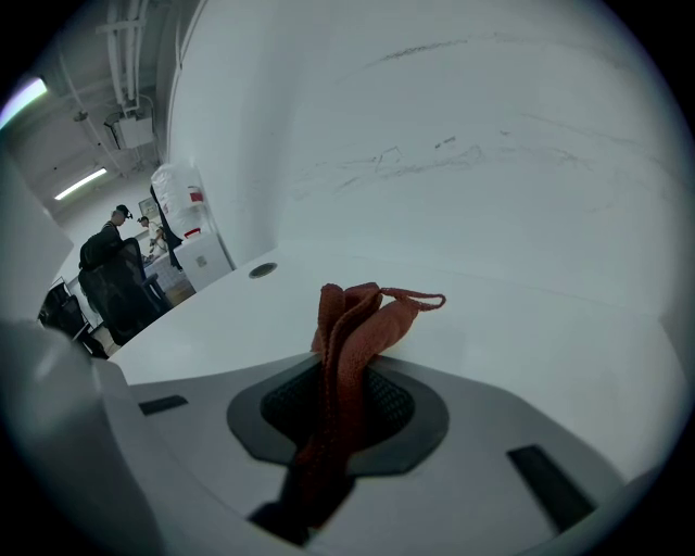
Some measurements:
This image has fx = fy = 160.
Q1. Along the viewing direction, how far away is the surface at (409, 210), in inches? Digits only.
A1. 8.4

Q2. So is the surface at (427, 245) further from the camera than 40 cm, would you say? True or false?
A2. false

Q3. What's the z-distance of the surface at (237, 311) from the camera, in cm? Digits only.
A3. 23.9

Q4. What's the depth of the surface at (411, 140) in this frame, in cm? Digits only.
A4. 16.6

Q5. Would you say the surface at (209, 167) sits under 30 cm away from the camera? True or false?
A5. false

